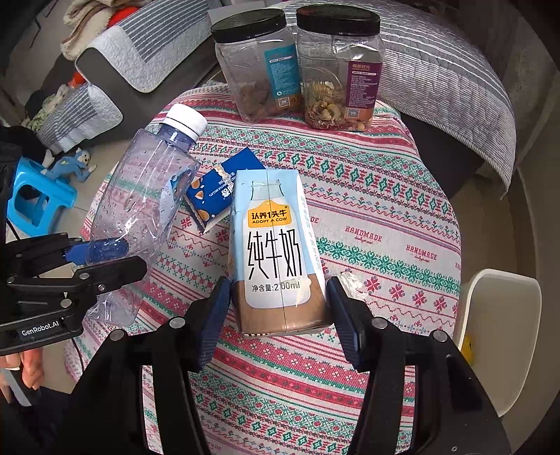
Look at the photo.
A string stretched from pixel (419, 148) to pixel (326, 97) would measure 9.1 inches.
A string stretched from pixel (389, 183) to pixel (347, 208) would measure 2.4 inches.
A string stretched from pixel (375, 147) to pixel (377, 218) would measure 3.7 inches.
